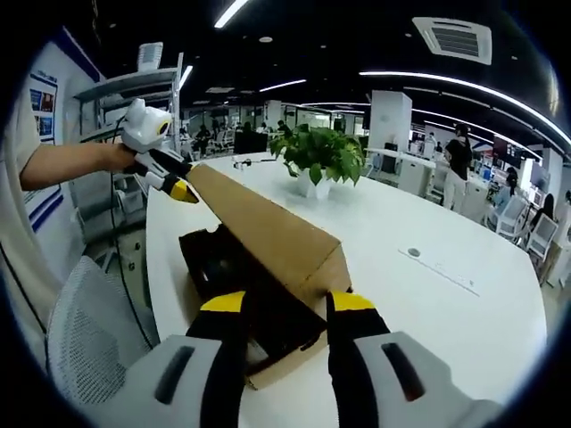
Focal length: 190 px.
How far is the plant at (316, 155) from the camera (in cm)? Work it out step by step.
Actual size ≈ 19.4 cm
Edges: (315, 185), (318, 128)
Apparent size = √((318 − 315)² + (185 − 128)²) = 57 px
Distance from the camera = focal length × actual size / apparent size = 190 × 19.4 / 57 = 64.7 cm
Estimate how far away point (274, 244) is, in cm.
12.6
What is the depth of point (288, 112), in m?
5.785
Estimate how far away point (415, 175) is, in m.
2.453
